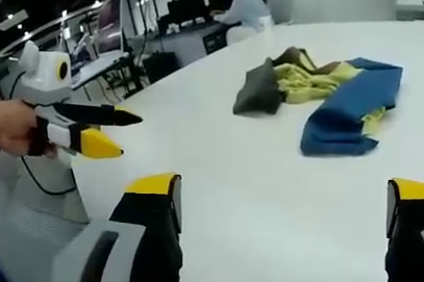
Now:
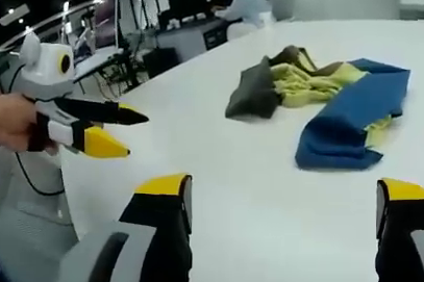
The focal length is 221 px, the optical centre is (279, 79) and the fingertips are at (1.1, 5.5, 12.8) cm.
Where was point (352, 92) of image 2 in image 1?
[349, 87]
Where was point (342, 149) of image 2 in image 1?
[341, 136]
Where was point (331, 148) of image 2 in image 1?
[332, 136]
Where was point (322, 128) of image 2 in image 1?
[324, 119]
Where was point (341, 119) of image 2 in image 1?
[340, 110]
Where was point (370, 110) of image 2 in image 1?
[366, 102]
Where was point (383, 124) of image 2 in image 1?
[379, 115]
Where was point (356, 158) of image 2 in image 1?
[354, 143]
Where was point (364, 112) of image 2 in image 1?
[360, 104]
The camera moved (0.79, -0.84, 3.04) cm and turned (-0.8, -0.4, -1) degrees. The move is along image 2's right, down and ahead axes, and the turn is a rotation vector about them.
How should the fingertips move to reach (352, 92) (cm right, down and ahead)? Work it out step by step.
In image 1: (349, 87)
Lens distortion: small
With the camera's turn undone = (349, 87) rotated by (0.8, 0.4, 1) degrees = (351, 85)
Parallax in y = 85 - 92 = -7 px, too small to triangulate
Estimated depth ≈ 27.7 cm
Right of the camera ≈ 9.5 cm
Down from the camera ≈ 1.7 cm
From the fingertips = (right, down, depth) - fingertips = (9.5, 1.7, 27.7) - (1.1, 5.5, 12.8) = (8.4, -3.8, 14.9) cm
Is that point where the fingertips would close? no
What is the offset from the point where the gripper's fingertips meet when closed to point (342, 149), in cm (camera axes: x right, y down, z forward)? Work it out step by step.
In image 1: (341, 136)
Lens distortion: small
With the camera's turn undone = (341, 136) rotated by (0.8, 0.4, 1) degrees = (341, 134)
Parallax in y = 134 - 149 = -15 px
Pixels from centre = 134 - 79 = 55 px
Depth = (focal length * move down - pixels from centre * move ahead) / parallax = (221 * (-0.84) - 55 * 3.04) / (-15) = (-185.64 - 167.2) / (-15) = -352.84 / (-15) = 23.5 cm
Right of the camera ≈ 7.1 cm
Down from the camera ≈ 7.9 cm
From the fingertips = (right, down, depth) - fingertips = (7.1, 7.9, 23.5) - (1.1, 5.5, 12.8) = (6.0, 2.4, 10.7) cm
Is that point where the fingertips would close? no
